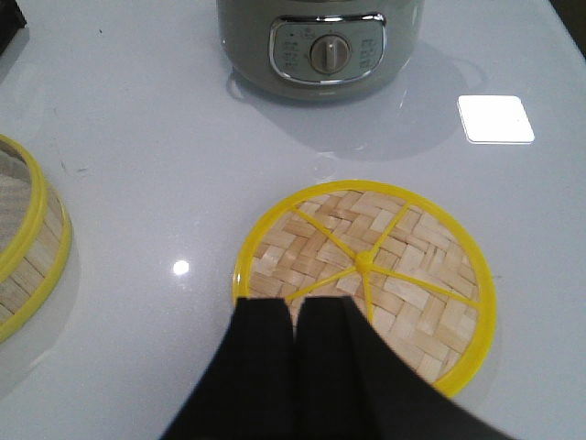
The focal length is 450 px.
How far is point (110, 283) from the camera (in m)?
0.41
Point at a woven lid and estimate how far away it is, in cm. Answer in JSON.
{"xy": [371, 242], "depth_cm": 38.9}
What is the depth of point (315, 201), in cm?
43.4
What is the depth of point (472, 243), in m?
0.41
